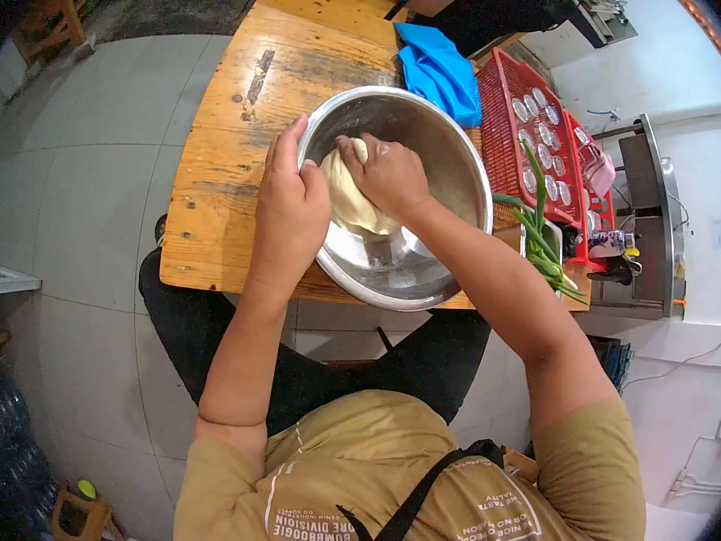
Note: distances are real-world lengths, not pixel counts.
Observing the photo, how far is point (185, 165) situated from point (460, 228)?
1.154 ft

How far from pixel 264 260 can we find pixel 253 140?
21.5 cm

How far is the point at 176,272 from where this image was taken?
28.4 cm

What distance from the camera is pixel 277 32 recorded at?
33.0 cm

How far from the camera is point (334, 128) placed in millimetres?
328

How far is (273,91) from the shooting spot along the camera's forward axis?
332mm

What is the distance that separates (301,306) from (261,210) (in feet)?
2.458

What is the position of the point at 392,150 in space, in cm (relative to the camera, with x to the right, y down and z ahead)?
(3.8, -14.5, 31.3)

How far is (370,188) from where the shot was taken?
32.9 centimetres

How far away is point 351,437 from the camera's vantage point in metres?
0.301

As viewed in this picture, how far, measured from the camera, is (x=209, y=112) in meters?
0.297

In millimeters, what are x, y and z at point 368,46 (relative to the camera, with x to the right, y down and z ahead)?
(12, -425, 398)

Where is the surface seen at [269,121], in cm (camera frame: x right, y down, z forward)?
(-12.8, -20.7, 33.1)

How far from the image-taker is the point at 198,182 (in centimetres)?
29.7

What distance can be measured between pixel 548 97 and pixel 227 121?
741 millimetres

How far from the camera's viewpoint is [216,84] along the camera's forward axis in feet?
0.975
